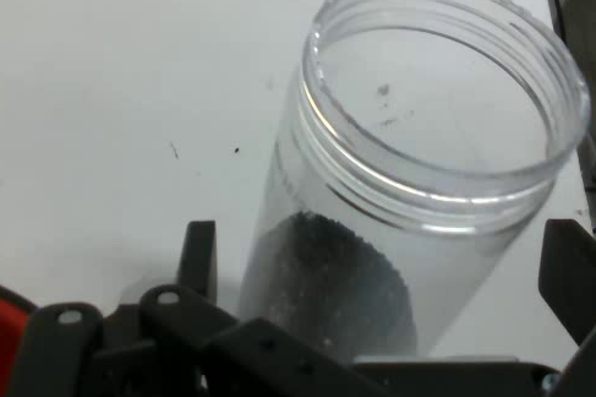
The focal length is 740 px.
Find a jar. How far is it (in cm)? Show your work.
Pixel: (424, 217)
Edge pixels: (282, 118), (524, 224)
Span in the image = sqrt((524 - 282)^2 + (224 - 118)^2) = 264 px
Real span ≈ 5.8 cm
Depth = focal length * real span / span in the image = 740 * 5.8 / 264 = 16.3 cm
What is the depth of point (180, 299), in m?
0.140
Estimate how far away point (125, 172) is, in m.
0.350
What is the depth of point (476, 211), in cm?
15.1
